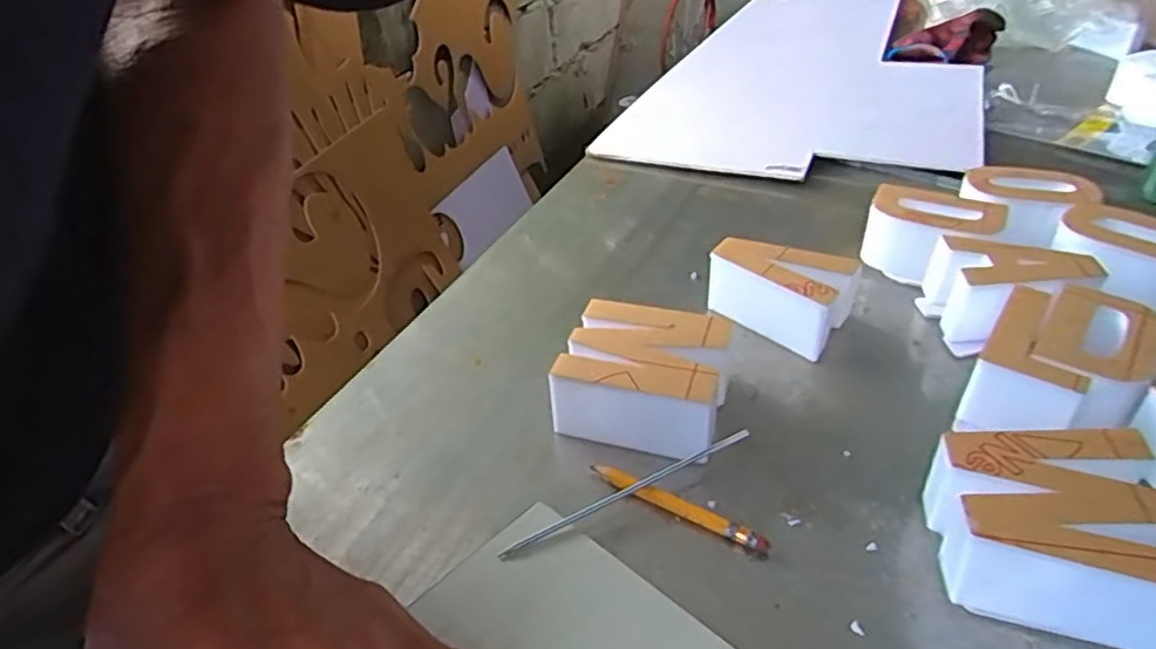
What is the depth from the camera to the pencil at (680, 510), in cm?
34.3
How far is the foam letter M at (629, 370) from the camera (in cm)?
39.0
